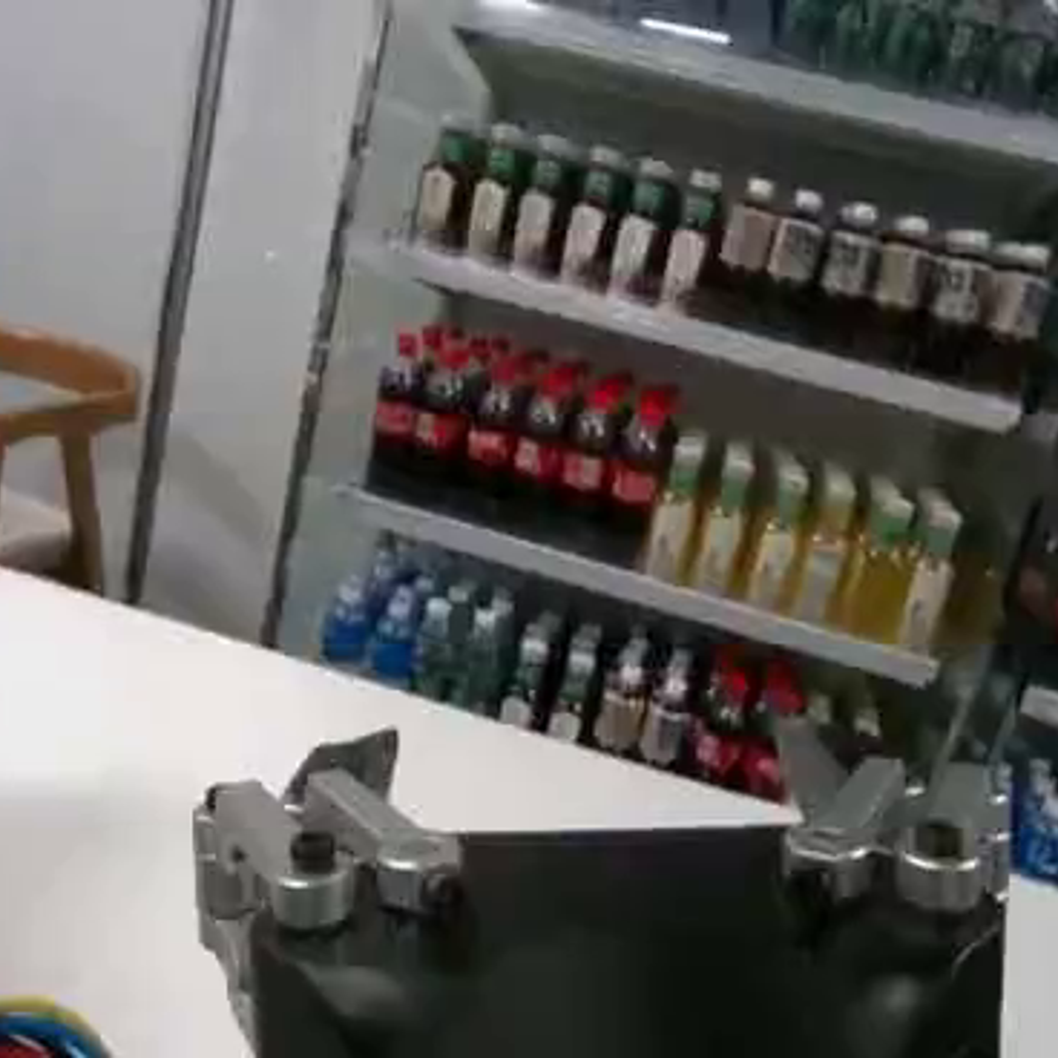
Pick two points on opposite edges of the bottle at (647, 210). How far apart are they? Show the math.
True size ≈ 18.2 cm
Endpoints: (630, 298), (657, 163)
Size in the image = √((657 - 630)² + (298 - 163)²) = 138 px
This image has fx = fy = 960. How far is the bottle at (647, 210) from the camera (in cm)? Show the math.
Distance from the camera = focal length × true size / size in the image = 960 × 18.2 / 138 = 126.6 cm
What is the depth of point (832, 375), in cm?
125.5
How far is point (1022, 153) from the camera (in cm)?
119.7
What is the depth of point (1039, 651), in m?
1.198
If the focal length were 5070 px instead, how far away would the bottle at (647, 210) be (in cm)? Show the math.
Distance from the camera = focal length × true size / size in the image = 5070 × 18.2 / 138 = 668.7 cm
